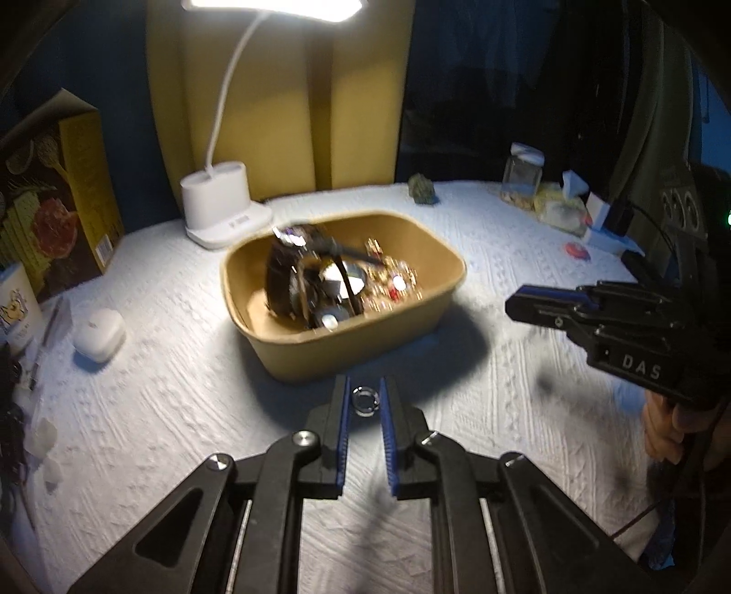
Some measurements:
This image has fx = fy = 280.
Tell which is farther away: the spot at column 361, row 428 or the spot at column 278, row 147.
Answer: The spot at column 278, row 147.
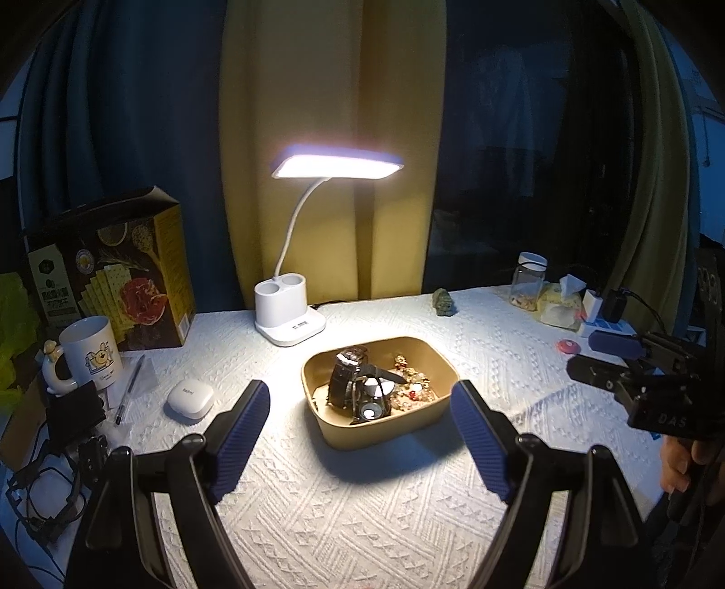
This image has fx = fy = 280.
Tell which is farther away: the lit white desk lamp at column 290, row 317 or the tan rounded box at column 399, row 423.
Answer: The lit white desk lamp.
